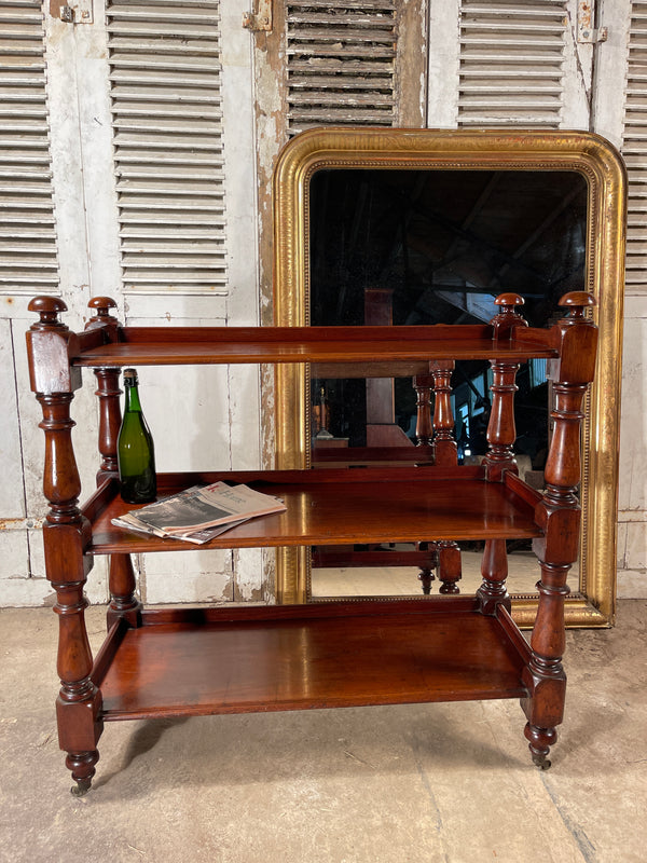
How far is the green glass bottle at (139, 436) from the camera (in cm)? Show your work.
Edge pixels: (130, 368), (139, 504)
True span ≈ 39.2 cm
Span in the image = sqrt((139 - 130)^2 + (504 - 368)^2) = 136 px
Focal length ≈ 660 px
Depth = focal length * true span / span in the image = 660 * 39.2 / 136 = 190.2 cm
